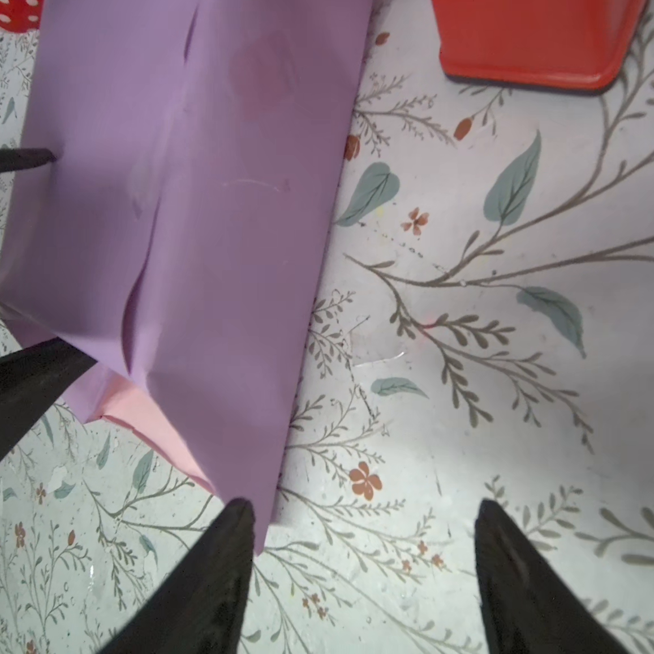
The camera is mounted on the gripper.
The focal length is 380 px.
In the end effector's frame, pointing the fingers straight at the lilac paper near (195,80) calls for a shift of 1.9 inches left and 3.7 inches up.
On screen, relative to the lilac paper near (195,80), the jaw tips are lower.
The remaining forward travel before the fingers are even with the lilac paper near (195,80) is 2.7 inches.
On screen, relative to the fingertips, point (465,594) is lower.
